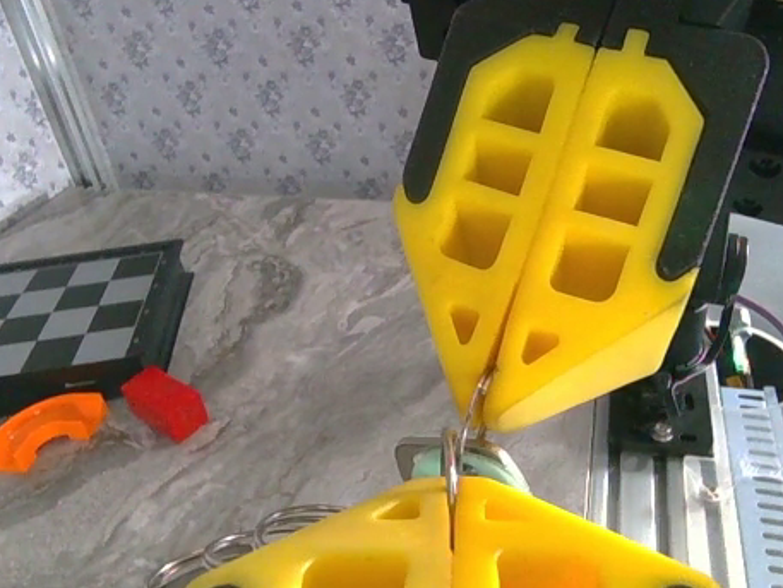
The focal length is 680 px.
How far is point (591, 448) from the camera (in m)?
0.463
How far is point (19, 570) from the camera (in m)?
0.415
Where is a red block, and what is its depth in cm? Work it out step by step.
Position in the image: (167, 403)
Opposite edges: (146, 421), (183, 384)
Apparent size = √((183 − 146)² + (421 − 384)²) = 52 px
True size ≈ 4.0 cm
Distance = focal length × true size / apparent size = 680 × 4.0 / 52 = 52.3 cm
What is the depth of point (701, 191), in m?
0.104
